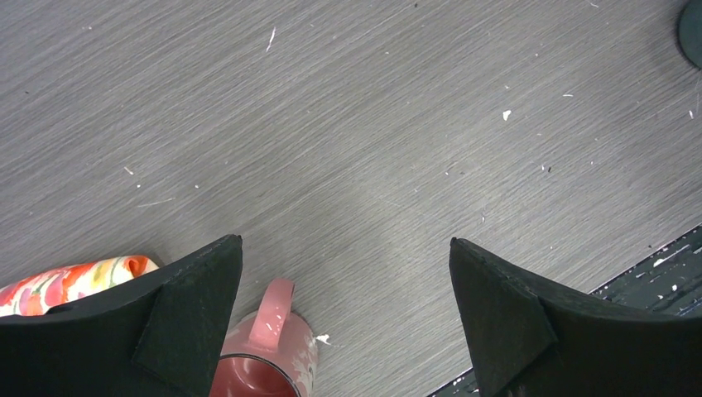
What depth would a depth sensor at the camera report for the point at [462, 120]?
a) 122 cm b) 34 cm c) 65 cm
Answer: b
Using depth, how far is the point at [462, 120] from the point at [301, 193]?
a) 17 cm b) 9 cm
Answer: a
how about the point at [620, 161], is it farther than 16 cm from the camera
a) Yes b) No
Answer: a
